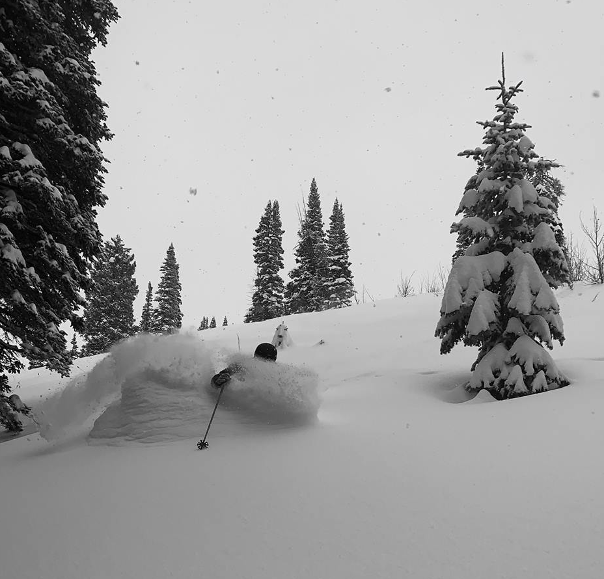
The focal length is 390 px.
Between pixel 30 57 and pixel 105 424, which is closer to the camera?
pixel 105 424

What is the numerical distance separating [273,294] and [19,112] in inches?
1187

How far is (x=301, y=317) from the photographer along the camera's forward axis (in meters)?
22.3

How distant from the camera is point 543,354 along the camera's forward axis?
6.90 meters

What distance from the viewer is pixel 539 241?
294 inches

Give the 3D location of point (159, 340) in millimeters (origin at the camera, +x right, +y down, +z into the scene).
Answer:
(-2201, 787, 6002)

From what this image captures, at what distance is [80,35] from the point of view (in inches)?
316

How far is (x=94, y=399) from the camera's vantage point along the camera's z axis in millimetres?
6149

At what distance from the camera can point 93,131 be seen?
7772 millimetres

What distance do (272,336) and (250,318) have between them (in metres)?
18.3

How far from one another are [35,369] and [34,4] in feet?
67.6

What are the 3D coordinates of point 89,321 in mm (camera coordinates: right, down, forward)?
(-16282, 2472, 29799)

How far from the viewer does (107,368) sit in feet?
20.3

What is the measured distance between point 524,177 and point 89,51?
9790 mm

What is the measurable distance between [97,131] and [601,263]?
804 inches

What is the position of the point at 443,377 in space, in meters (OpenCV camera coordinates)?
(3.23, 2.02, 8.99)

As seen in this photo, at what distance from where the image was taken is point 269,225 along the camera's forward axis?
37.5m

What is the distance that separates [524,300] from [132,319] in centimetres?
3017

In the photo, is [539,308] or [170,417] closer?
[170,417]

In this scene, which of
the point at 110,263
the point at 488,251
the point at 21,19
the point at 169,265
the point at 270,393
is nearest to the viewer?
the point at 270,393

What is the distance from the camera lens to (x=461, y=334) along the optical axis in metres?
8.05

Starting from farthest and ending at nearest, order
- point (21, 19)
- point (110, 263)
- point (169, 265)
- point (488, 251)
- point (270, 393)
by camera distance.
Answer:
1. point (169, 265)
2. point (110, 263)
3. point (488, 251)
4. point (21, 19)
5. point (270, 393)

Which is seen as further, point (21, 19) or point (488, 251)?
point (488, 251)
